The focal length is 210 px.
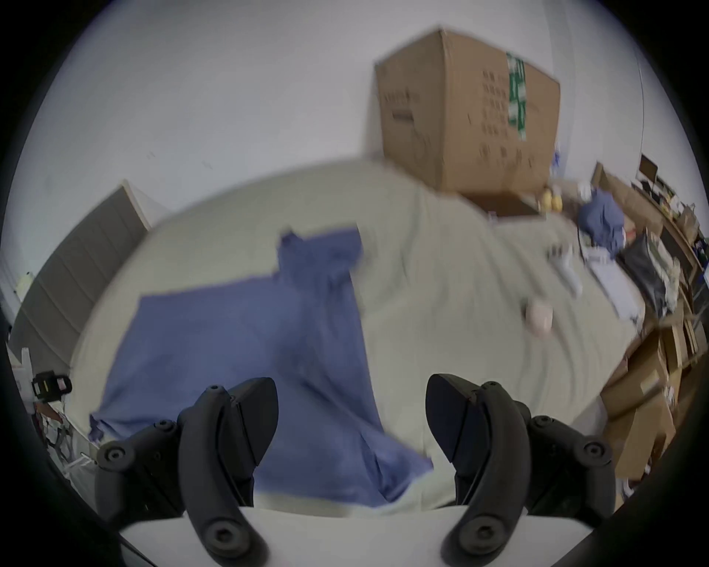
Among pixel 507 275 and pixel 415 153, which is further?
pixel 415 153

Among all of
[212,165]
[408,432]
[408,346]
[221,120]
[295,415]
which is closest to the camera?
[408,432]

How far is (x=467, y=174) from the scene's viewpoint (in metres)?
0.522

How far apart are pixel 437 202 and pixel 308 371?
500 millimetres

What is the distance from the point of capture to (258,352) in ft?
0.846

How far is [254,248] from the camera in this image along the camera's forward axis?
42.9cm

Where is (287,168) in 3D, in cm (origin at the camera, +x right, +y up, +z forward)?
(-34.1, 59.2, 93.2)

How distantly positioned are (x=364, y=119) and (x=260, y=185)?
0.610 m

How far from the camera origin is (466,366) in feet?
0.715

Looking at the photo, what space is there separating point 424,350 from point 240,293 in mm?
311

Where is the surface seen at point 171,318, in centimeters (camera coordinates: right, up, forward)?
(-36.6, -6.8, 31.2)

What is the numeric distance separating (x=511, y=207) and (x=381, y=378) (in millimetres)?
601

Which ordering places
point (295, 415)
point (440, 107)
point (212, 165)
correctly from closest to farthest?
point (295, 415) → point (440, 107) → point (212, 165)

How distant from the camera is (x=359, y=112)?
0.813 meters

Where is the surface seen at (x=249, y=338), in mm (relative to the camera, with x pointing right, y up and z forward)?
(-152, -78, 274)

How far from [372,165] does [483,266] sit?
2.175 ft

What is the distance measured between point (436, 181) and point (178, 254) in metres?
0.795

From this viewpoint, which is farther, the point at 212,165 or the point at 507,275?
the point at 212,165

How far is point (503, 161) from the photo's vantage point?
1.621ft

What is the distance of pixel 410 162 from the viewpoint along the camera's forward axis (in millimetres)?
603

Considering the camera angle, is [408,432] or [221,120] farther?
[221,120]

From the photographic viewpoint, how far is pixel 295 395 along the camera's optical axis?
0.216 meters

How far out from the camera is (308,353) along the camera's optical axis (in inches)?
9.96
